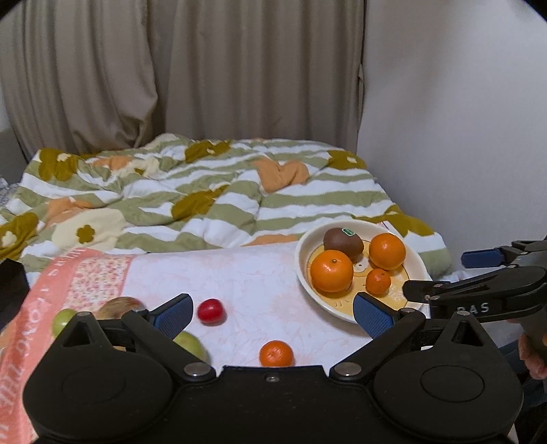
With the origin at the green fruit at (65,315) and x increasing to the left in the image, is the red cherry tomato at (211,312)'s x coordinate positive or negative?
Negative.
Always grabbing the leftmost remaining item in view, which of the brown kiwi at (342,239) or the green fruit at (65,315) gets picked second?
The brown kiwi.
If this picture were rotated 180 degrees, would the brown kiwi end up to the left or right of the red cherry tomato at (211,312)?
Left.
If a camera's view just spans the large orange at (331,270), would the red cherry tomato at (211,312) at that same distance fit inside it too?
Yes.
